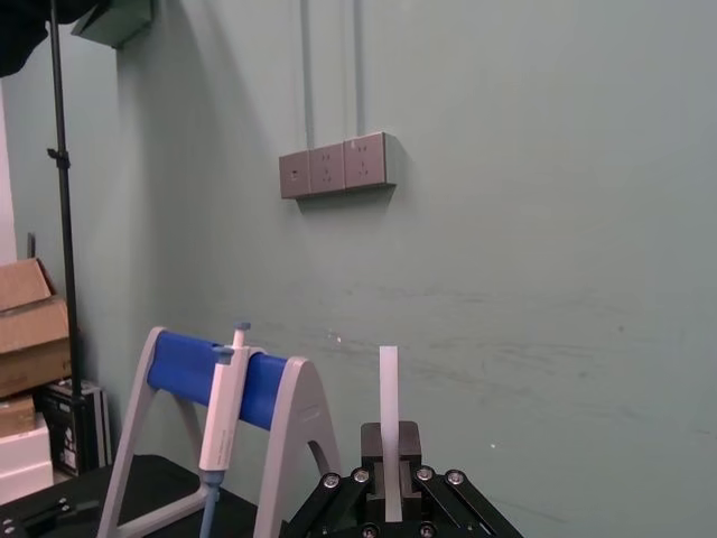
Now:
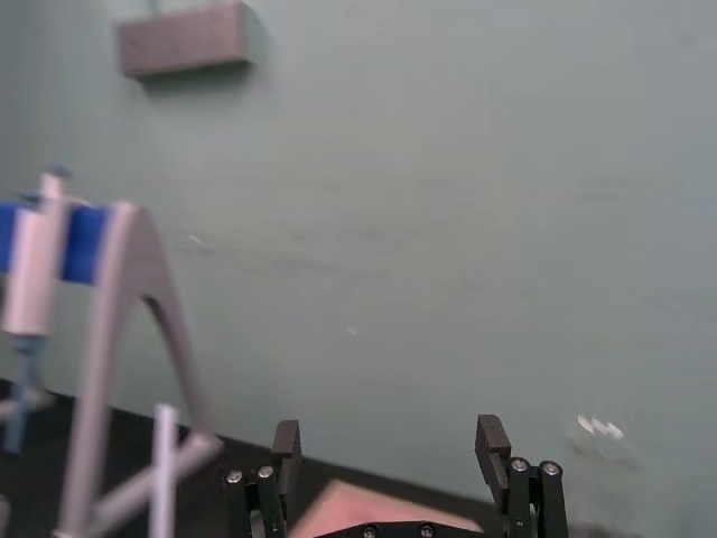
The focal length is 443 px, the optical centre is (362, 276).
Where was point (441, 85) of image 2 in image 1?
[588, 201]
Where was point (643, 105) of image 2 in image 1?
out of view
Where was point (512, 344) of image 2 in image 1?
[693, 488]
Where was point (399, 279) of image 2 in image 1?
[546, 398]
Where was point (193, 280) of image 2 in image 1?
[336, 379]
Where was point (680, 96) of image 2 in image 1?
out of view
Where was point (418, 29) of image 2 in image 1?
[560, 148]
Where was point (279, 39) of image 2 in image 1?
[419, 162]
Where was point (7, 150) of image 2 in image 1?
[190, 256]
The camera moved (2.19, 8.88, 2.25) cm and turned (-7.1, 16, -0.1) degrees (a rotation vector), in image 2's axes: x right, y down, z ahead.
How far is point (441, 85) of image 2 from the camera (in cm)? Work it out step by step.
Match in image 1: (588, 201)
Lens distortion: small
With the camera's turn undone = (588, 201) rotated by (7.1, -16, 0.1) degrees = (452, 153)
Shift in y = 153 - 85 = 68 px
Pixels from centre = 153 - 276 = -123 px
Depth = (focal length × move down - pixels from centre × move ahead) / shift = (443 × 8.88 - (-123) × 2.25) / 68 = (3933.84 - (-276.75)) / 68 = 4210.59 / 68 = 61.9 cm
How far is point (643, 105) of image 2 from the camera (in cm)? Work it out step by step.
Match in image 1: out of view, so can't triangulate
Depth ≈ 52.8 cm
